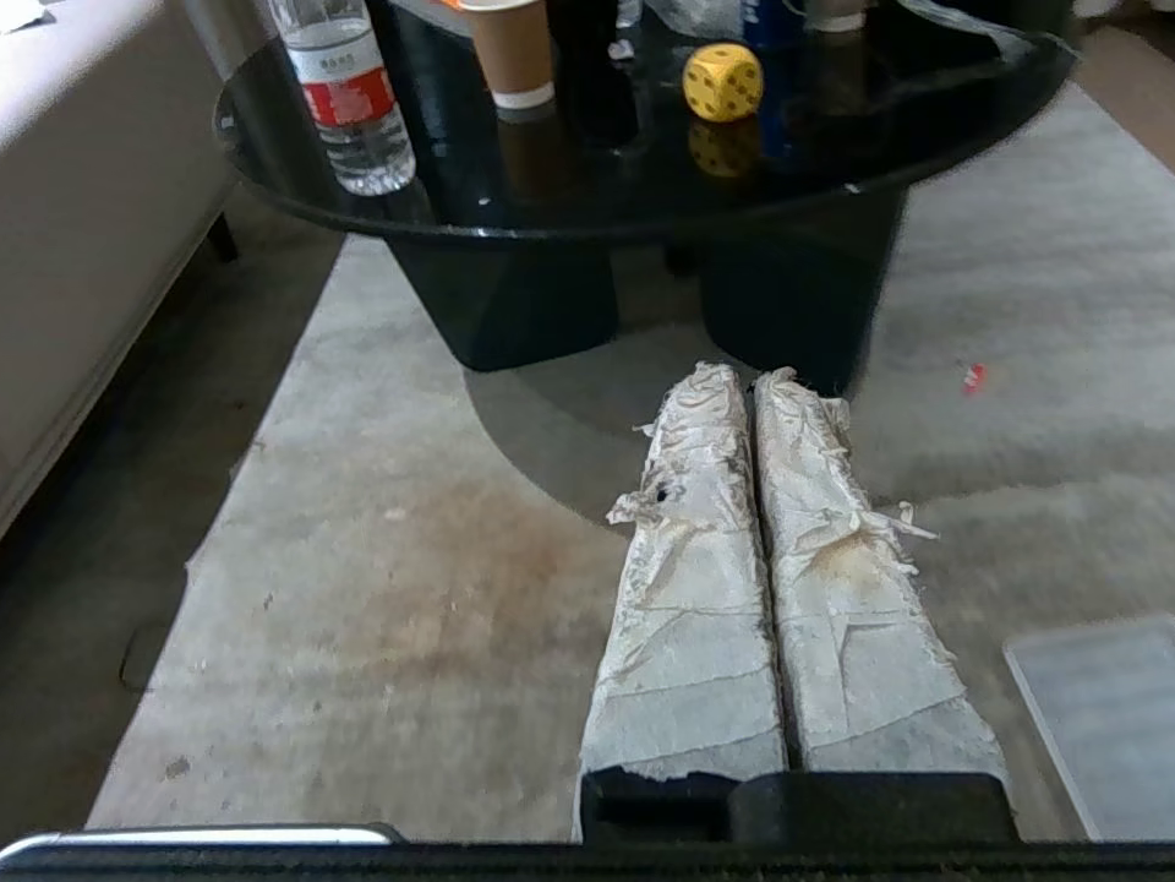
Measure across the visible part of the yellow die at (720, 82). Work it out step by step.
True size ~ 6.8 cm
Edge pixels: (683, 82), (761, 82)
Size in pixels = 761 - 683 = 78 px
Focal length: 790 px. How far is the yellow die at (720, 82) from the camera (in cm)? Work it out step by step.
Distance = focal length * true size / size in pixels = 790 * 6.8 / 78 = 68.9 cm
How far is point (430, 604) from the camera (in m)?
0.876
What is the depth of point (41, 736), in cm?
80.7
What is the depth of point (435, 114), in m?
0.769
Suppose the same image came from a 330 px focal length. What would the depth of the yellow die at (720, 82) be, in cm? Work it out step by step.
Distance = focal length * true size / size in pixels = 330 * 6.8 / 78 = 28.8 cm
